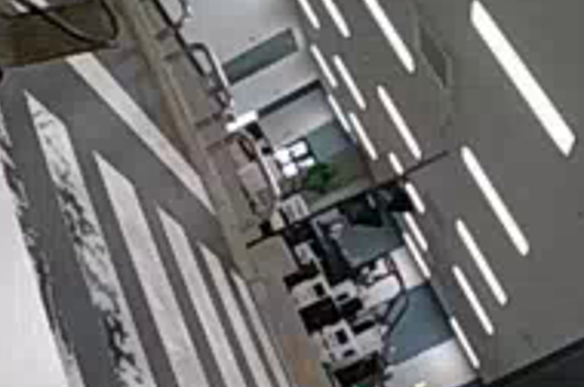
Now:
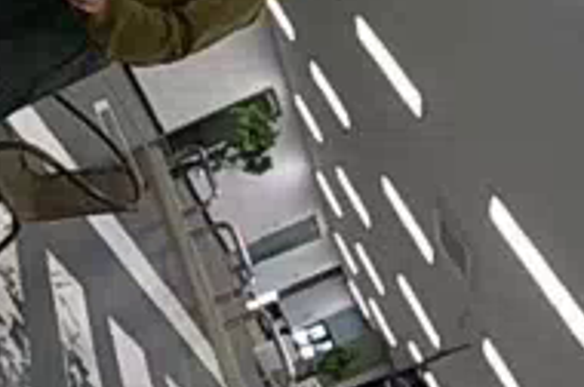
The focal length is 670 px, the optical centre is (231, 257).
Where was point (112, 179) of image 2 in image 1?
[88, 15]
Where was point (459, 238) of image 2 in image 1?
[440, 44]
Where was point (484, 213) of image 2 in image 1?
[465, 18]
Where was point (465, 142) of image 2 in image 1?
out of view
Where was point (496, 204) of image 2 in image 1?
[477, 7]
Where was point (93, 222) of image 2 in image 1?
[73, 62]
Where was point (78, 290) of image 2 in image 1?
[60, 128]
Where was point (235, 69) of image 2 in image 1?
out of view
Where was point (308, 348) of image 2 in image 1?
[291, 166]
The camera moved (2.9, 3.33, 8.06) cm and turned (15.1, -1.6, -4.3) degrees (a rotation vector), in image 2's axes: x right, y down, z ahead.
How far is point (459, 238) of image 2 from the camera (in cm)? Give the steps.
In image 1: (440, 44)
Lens distortion: small
Corrected for the turn = (440, 44) rotated by (-15.1, 1.6, 4.3) degrees = (460, 242)
Disparity in y = 242 - 238 = 4 px, too small to triangulate
Depth ≈ 596.3 cm
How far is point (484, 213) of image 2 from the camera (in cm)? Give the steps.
In image 1: (465, 18)
Lens distortion: small
Corrected for the turn = (465, 18) rotated by (-15.1, 1.6, 4.3) degrees = (483, 220)
Disparity in y = 220 - 213 = 7 px, too small to triangulate
Depth ≈ 517.0 cm
